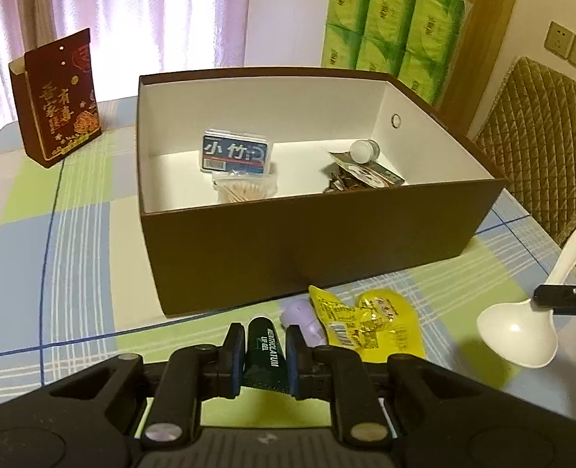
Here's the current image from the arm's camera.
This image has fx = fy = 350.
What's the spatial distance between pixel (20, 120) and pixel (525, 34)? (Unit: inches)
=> I get 47.1 inches.
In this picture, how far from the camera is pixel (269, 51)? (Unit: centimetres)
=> Estimated at 115.9 centimetres.
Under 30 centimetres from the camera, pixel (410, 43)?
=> Nope
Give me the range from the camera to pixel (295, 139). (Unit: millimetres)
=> Around 488 millimetres.
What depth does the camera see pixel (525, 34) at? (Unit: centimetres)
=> About 72.1 centimetres from the camera.
